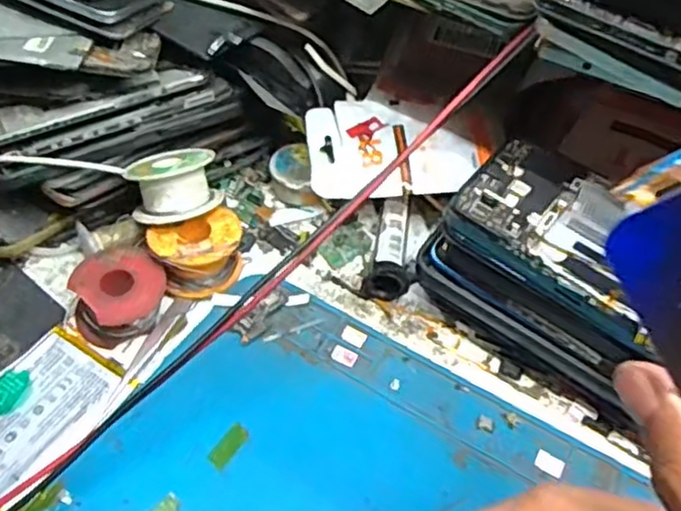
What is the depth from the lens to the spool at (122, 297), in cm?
38.4
